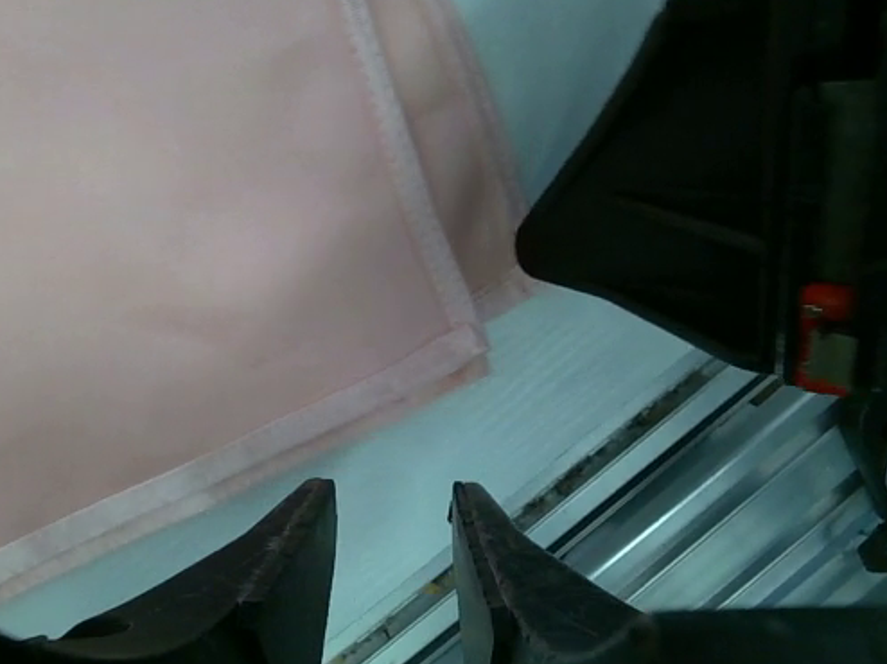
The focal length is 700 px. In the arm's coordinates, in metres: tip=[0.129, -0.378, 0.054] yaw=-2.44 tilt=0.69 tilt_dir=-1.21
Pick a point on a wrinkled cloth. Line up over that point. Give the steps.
Wrinkled cloth: pixel (146, 246)
Spot straight below the gripper: (354, 437)
Offset right in the picture ≈ -0.049 m
Offset up in the picture ≈ 0.052 m
Picture right, in the arm's axes = (cos(yaw), sin(yaw)) = (cos(-2.44), sin(-2.44)) = (-0.764, -0.645)
Picture up, in the arm's axes = (-sin(yaw), cos(yaw)) = (0.645, -0.764)
Move = offset right × picture right + offset up × picture up = -0.049 × (-0.764, -0.645) + 0.052 × (0.645, -0.764) = (0.071, -0.008) m
Goal = tip + move = (0.129, -0.378) + (0.071, -0.008) = (0.200, -0.386) m
Length of the move = √(0.071² + (-0.008)²) = 0.071 m
Lined up before moving (within 0.02 m)? 0.071 ≥ 0.02, so no
